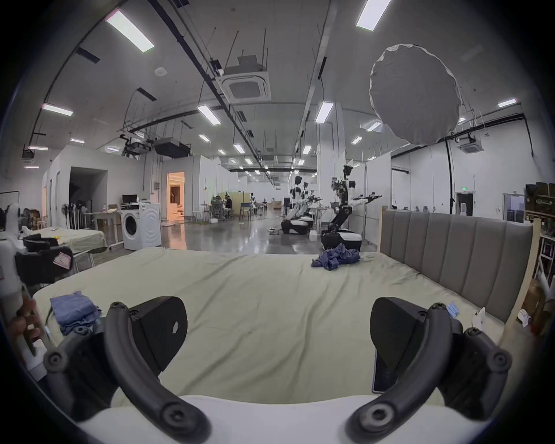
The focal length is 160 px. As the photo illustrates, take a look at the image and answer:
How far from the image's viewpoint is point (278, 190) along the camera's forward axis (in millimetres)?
8063

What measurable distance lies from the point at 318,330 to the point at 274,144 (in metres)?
9.166

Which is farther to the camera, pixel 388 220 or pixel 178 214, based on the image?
pixel 178 214

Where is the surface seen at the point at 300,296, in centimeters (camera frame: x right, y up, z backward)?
(9.3, -29.7, -61.7)

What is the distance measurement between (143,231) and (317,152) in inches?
252.85

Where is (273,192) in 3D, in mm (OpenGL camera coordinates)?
(-221, 1497, -8032)

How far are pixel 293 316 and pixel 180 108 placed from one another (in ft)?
26.877

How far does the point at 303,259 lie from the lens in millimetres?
1099

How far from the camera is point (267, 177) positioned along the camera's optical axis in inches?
320.58

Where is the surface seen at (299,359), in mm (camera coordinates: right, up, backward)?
(52, -331, -304)

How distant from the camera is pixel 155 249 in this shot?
1.115m

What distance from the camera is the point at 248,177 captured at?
8.217 meters

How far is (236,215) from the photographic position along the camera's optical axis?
300.20 inches

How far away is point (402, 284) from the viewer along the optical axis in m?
0.614

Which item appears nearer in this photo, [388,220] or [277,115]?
[388,220]

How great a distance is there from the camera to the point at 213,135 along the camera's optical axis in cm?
756.6

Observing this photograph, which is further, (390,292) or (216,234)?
(216,234)

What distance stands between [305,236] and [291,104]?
5.733 m

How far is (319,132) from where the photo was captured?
5.992 metres

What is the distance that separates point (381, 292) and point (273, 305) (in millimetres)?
472

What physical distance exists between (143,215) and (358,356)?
3202mm

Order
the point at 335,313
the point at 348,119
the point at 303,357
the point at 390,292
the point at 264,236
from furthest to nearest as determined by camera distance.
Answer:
the point at 348,119, the point at 264,236, the point at 390,292, the point at 335,313, the point at 303,357

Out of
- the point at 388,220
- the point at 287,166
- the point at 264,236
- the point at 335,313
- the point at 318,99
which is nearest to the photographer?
the point at 335,313
